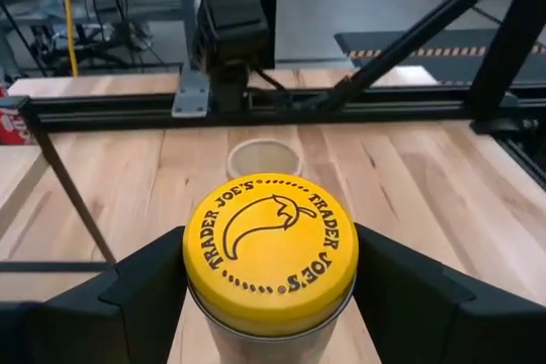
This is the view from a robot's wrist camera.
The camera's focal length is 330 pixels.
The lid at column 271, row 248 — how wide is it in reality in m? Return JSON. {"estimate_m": 0.045}
